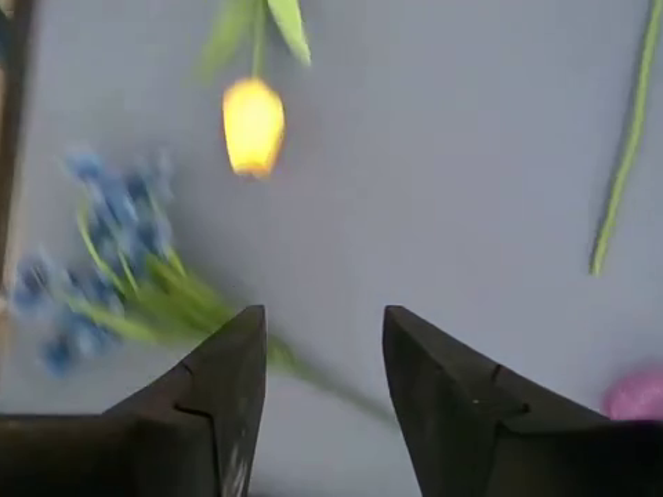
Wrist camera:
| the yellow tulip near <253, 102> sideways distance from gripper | Left 1 in |
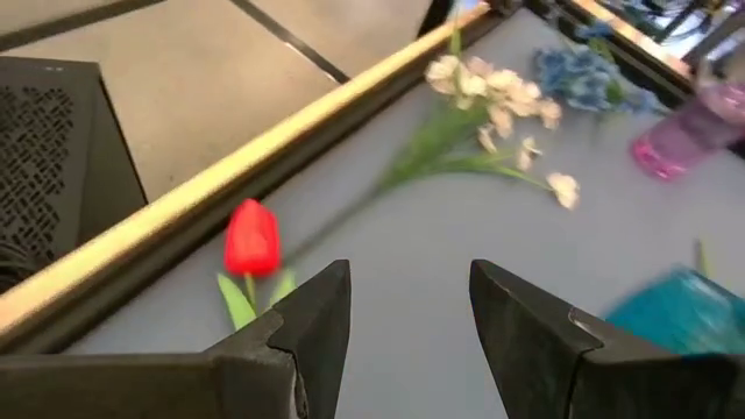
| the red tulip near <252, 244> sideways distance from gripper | Left 3 in |
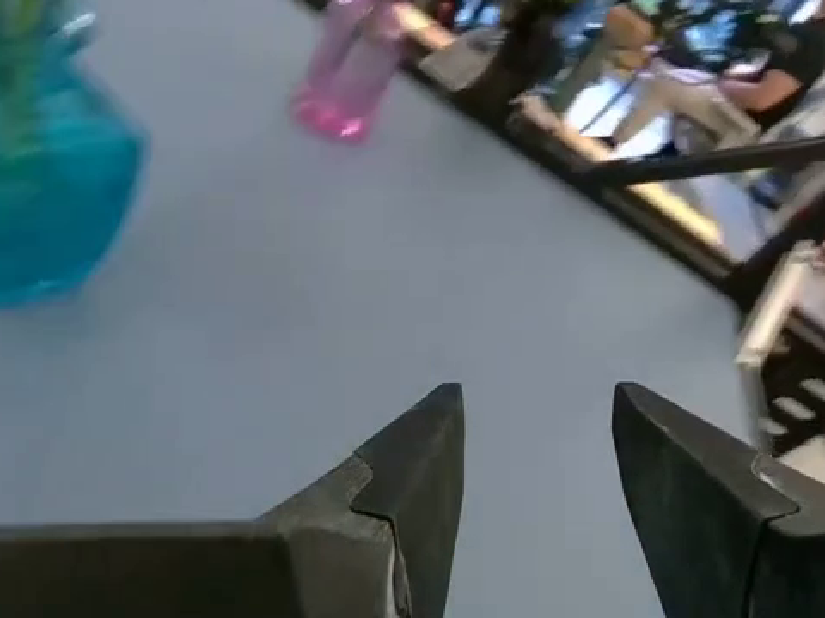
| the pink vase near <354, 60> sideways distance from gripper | Left 4 in |
